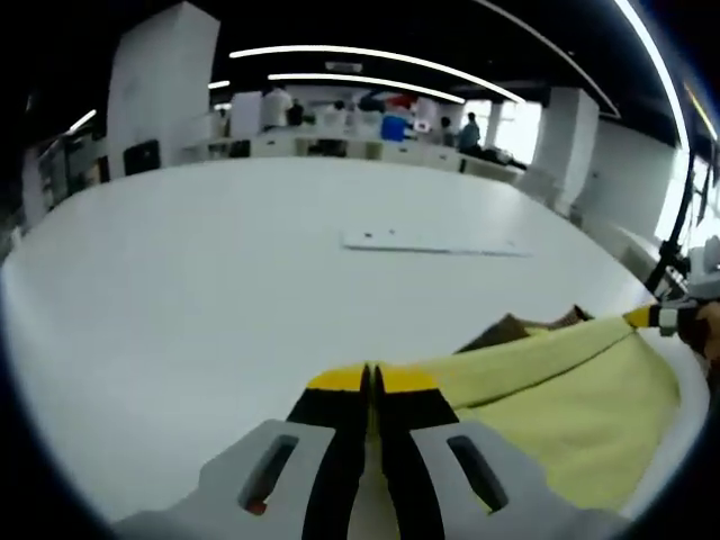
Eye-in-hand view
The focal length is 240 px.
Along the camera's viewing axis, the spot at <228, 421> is 9.6 centimetres out.
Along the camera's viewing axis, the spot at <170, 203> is 35.3 centimetres out.
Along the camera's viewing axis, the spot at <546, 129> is 285.6 centimetres out.
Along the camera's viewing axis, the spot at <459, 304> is 20.4 centimetres out.
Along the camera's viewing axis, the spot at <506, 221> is 42.7 centimetres out.
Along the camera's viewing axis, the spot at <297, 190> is 42.6 centimetres out.
